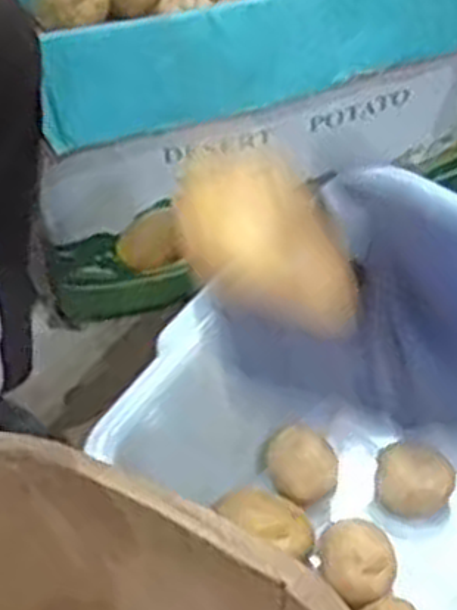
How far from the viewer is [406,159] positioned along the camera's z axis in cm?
97.9

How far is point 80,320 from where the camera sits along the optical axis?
101.7 centimetres

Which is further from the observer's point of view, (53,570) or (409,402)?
(53,570)

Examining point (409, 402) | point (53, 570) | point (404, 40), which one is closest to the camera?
point (409, 402)

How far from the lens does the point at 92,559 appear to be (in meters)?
0.67

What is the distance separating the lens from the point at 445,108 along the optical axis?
0.96 metres

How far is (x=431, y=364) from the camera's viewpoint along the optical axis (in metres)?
0.38

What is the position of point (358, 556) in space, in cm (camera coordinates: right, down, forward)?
(10.0, 19.3, 83.1)

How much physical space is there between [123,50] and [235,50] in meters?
0.08

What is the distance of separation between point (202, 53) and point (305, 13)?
0.08m

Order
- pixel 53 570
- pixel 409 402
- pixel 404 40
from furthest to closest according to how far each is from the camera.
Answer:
pixel 404 40 > pixel 53 570 > pixel 409 402

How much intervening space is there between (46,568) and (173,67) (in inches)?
14.27

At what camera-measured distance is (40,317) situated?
1.04 meters

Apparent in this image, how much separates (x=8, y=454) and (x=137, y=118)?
0.31 meters

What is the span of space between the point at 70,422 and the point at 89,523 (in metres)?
0.33

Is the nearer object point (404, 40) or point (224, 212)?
point (224, 212)

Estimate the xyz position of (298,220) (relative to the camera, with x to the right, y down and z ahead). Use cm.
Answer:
(2.6, -3.1, 40.2)

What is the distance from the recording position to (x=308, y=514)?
0.91 m

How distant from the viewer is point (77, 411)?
969mm

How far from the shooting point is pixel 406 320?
386 millimetres

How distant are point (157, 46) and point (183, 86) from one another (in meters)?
0.04

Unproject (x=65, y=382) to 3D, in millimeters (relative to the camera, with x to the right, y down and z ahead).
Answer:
(-143, 68, 975)
